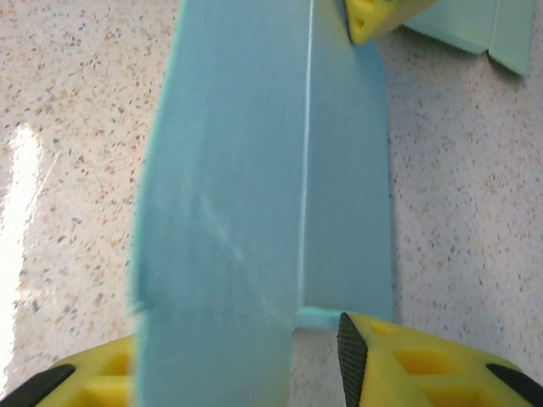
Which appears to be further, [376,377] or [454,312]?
[454,312]

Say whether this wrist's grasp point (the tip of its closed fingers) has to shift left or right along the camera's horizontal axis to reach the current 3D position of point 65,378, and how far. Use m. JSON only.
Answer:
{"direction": "left", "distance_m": 0.038}

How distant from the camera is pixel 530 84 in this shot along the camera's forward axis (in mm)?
281

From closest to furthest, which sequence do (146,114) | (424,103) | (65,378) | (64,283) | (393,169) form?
(65,378) → (64,283) → (146,114) → (393,169) → (424,103)

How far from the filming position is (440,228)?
222 mm

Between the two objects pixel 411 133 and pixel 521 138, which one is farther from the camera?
pixel 521 138

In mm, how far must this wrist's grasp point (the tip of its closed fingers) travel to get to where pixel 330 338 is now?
107

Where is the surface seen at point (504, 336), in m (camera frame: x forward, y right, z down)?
(0.210, 0.148, 0.083)

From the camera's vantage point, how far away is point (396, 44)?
0.856 feet

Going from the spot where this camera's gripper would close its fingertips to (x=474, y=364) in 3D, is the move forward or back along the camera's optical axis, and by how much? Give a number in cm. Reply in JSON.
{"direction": "back", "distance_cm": 3.1}

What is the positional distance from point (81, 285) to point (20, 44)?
5.88 inches

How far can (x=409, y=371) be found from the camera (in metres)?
0.071

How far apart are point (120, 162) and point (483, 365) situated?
189 mm

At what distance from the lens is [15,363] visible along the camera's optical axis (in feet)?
0.503

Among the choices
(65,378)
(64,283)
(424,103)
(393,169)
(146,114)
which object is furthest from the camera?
(424,103)

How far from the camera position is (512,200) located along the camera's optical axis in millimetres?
242

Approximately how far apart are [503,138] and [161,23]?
26.7 cm

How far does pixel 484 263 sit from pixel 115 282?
0.230 m

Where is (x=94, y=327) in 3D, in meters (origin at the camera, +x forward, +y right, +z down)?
(0.164, -0.089, 0.060)

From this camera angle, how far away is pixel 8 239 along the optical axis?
0.167 m

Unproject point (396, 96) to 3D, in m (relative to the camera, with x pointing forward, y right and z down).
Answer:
(0.246, 0.092, -0.083)

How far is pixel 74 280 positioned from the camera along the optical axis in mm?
168

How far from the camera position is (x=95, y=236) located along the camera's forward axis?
17.6cm

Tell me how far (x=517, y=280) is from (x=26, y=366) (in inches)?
11.49

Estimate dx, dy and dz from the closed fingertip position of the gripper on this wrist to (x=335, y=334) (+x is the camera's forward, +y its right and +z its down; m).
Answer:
(0.096, 0.034, 0.038)

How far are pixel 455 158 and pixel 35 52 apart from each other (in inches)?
11.23
